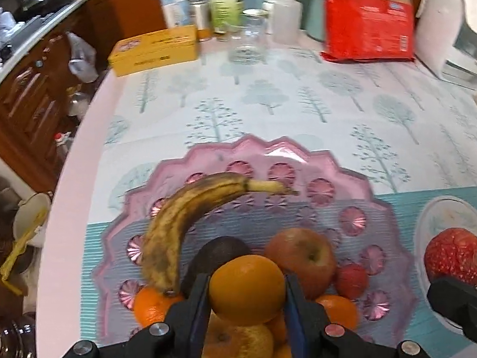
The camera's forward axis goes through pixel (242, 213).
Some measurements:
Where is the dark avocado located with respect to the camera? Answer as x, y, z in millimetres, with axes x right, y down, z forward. -17, 28, 216
